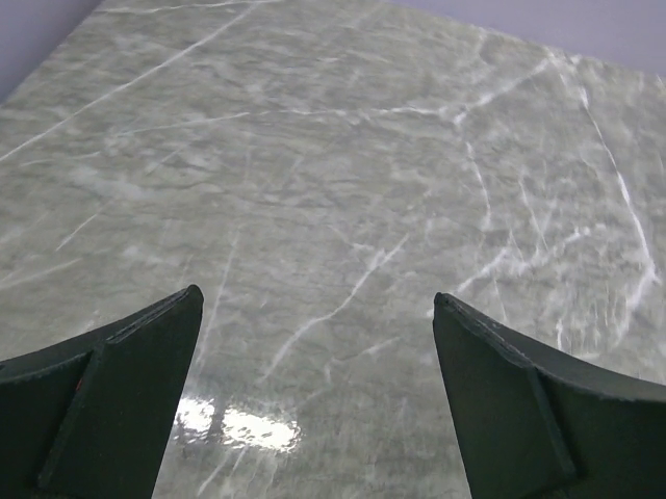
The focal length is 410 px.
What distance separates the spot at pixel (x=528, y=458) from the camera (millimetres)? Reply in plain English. From where the picture was taken, the spot at pixel (x=528, y=458) is about 78 millimetres away.
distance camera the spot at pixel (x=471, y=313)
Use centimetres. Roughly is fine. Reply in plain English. The distance from the camera to the spot at pixel (x=471, y=313) is 12 centimetres.
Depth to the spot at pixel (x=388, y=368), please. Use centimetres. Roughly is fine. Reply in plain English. The spot at pixel (x=388, y=368) lies at roughly 22 centimetres from the camera.
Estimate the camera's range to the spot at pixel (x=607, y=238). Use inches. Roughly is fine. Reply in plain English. The spot at pixel (x=607, y=238) appears at a camera distance of 12 inches.
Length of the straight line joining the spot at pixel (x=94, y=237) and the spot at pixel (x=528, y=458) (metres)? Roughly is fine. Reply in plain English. The spot at pixel (x=94, y=237) and the spot at pixel (x=528, y=458) sit about 0.24 metres from each other.
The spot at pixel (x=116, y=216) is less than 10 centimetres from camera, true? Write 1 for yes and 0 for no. 0
